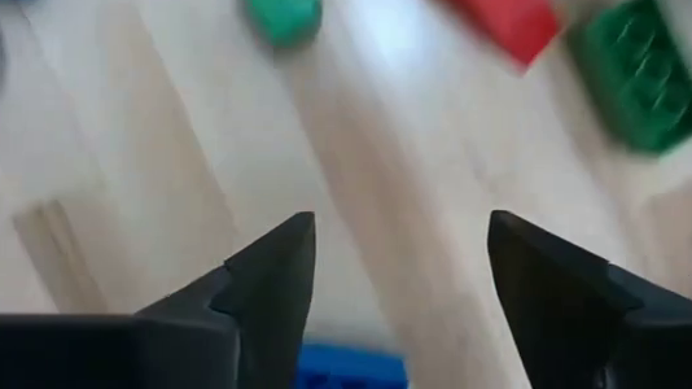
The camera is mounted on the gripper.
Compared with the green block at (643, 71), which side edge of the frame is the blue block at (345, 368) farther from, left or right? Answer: Right.
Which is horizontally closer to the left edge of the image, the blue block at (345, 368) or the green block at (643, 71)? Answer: The blue block.
